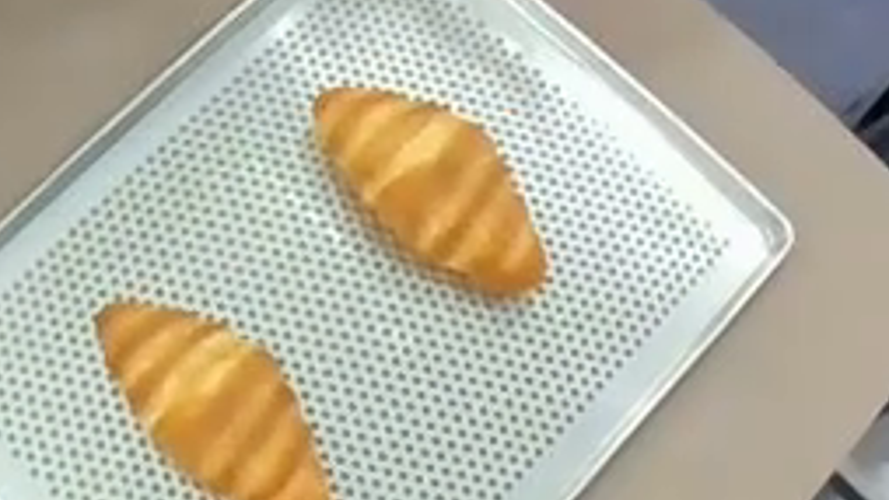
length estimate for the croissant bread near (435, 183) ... 5.4 in
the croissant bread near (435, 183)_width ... 2.8 in
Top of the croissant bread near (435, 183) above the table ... 2.0 in
